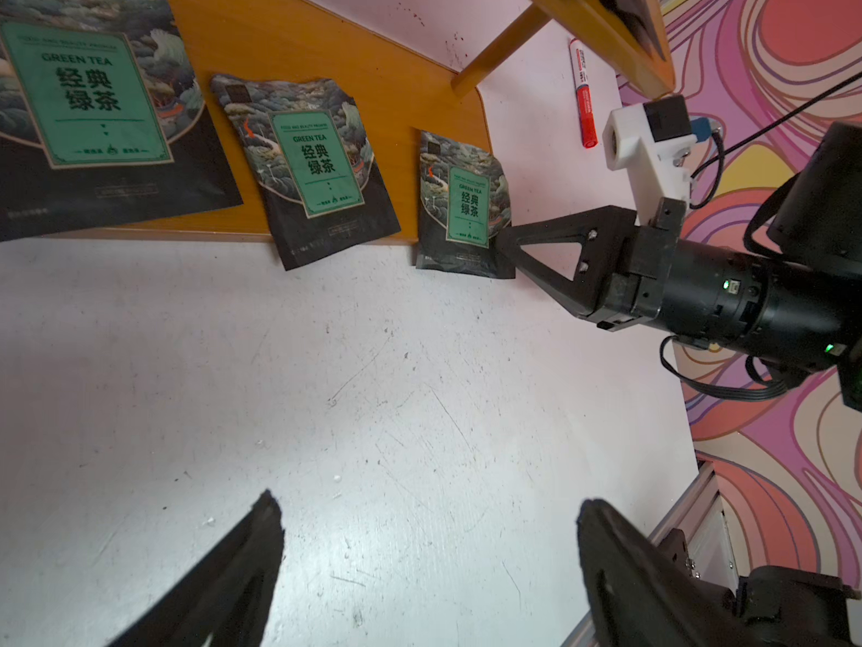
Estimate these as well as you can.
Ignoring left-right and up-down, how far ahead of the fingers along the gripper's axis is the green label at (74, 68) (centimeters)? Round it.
10
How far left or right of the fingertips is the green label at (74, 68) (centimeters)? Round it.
left: 13
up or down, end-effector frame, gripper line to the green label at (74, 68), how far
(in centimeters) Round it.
up: 10
